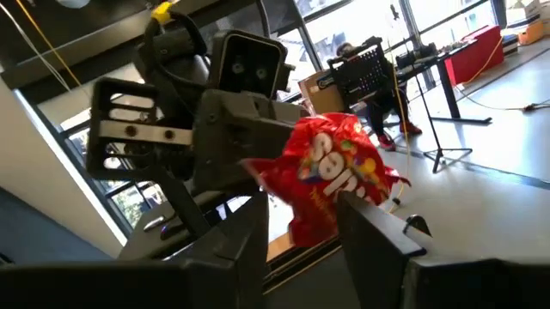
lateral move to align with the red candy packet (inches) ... right: 0.4
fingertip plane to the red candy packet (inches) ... 0.5
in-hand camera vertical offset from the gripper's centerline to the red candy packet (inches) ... up: 0.5
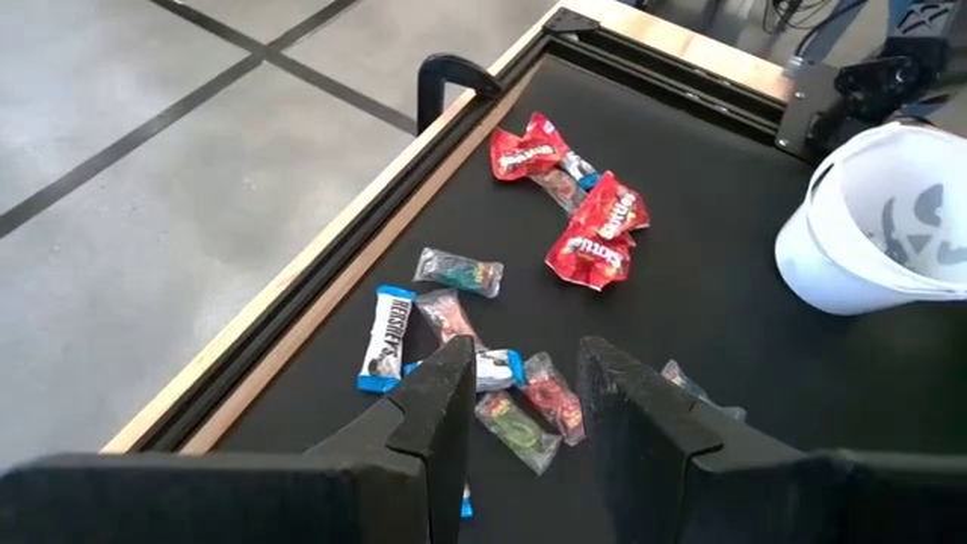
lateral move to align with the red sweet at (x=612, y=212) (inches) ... right: 4.4
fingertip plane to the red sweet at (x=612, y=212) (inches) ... 14.9
